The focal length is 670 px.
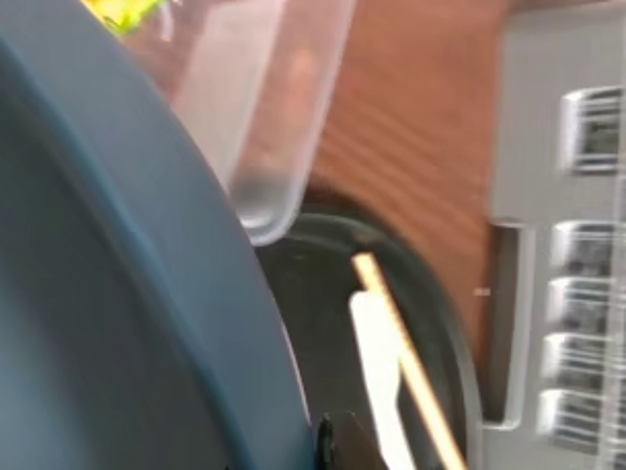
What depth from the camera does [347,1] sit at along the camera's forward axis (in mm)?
249

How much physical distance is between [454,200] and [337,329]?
5.87 inches

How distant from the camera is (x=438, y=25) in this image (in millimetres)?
462

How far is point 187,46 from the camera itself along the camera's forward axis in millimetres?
307

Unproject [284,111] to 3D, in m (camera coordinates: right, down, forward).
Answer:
(-0.011, -0.047, 0.254)

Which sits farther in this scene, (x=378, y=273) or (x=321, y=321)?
(x=378, y=273)

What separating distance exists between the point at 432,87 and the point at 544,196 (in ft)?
0.385

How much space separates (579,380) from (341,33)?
328 mm

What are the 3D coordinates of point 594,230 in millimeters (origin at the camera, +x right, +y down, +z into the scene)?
(194, -3, 462)

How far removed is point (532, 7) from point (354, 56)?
236 mm

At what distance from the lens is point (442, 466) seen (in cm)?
47.3

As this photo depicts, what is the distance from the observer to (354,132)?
40.7 cm

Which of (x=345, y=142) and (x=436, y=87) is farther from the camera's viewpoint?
(x=436, y=87)

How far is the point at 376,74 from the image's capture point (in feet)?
1.372

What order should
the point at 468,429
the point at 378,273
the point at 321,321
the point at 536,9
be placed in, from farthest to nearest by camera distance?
1. the point at 536,9
2. the point at 468,429
3. the point at 378,273
4. the point at 321,321

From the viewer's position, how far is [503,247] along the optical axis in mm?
518

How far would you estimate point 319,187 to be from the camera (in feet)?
1.270

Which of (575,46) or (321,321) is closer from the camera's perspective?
(321,321)

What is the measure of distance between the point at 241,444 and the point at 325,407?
33.8 centimetres

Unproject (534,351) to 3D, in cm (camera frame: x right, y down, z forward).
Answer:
(16.1, 8.5, 48.8)

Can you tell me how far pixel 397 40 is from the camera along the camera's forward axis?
43.1 centimetres

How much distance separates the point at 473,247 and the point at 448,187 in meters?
0.054

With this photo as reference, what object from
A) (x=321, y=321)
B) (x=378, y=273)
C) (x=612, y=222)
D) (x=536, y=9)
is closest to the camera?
(x=321, y=321)
